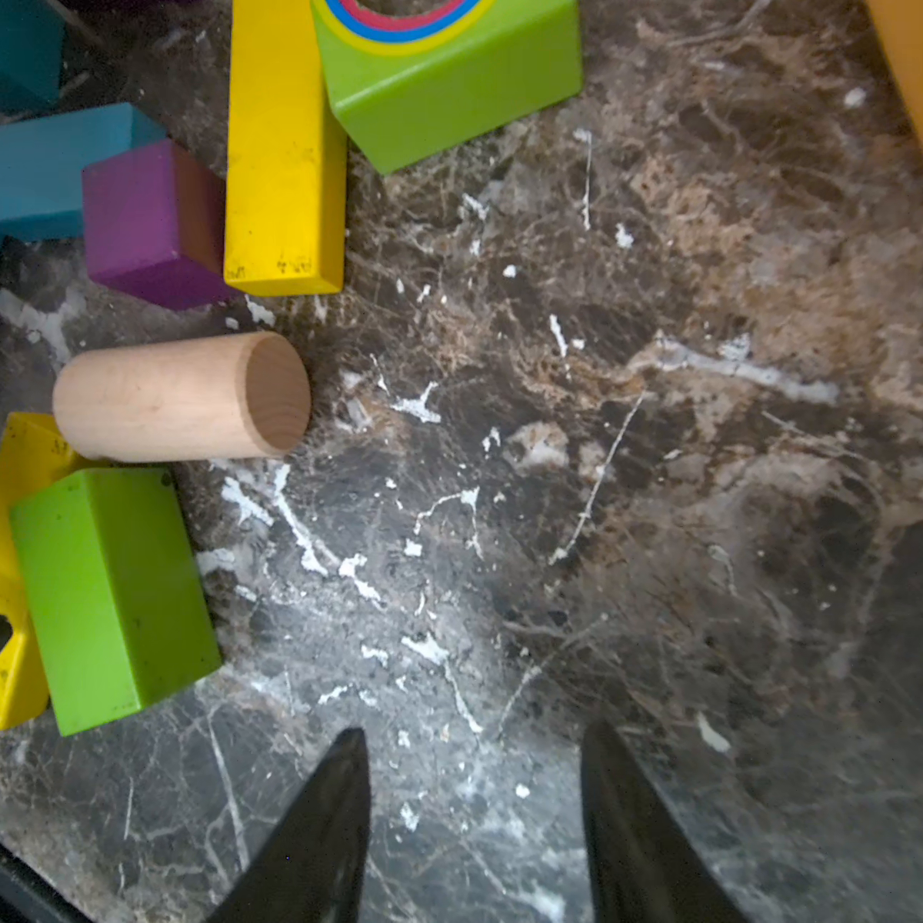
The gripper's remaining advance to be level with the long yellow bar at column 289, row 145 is 9.5 centimetres.
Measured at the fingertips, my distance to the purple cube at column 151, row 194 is 14.4 centimetres.
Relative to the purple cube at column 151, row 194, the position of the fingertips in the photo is lower.
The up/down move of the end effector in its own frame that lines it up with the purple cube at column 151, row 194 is 8.5 centimetres up.
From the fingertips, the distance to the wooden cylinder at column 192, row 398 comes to 9.9 centimetres.
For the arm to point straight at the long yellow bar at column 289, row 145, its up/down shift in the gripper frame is 9.6 centimetres up.
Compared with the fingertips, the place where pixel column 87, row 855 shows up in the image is lower.
